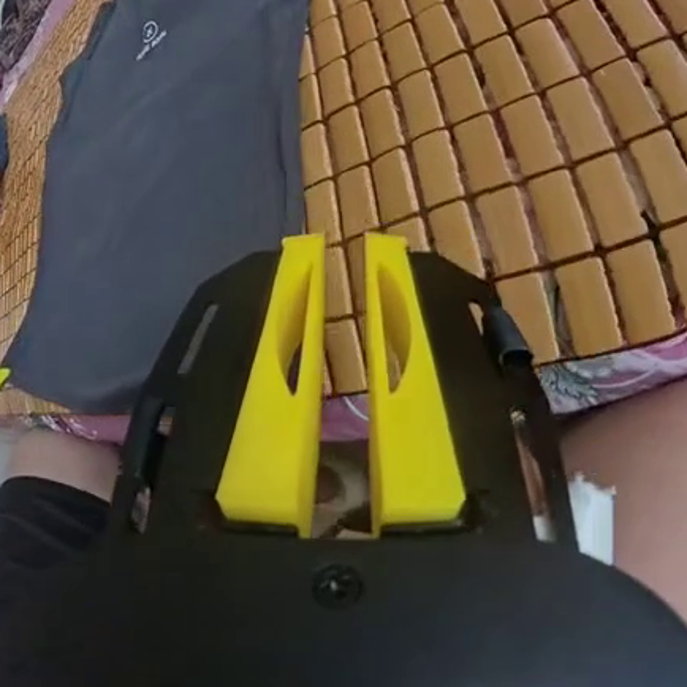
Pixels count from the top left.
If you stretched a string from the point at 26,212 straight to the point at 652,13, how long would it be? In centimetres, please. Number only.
85.5
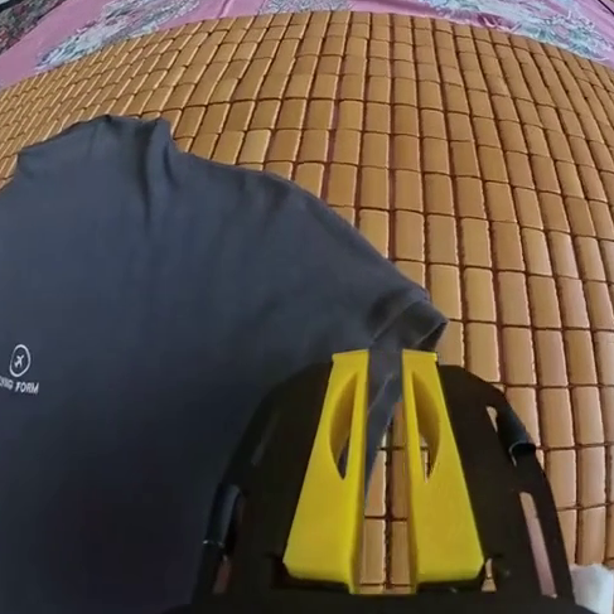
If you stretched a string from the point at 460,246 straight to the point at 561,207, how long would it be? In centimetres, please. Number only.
10.8
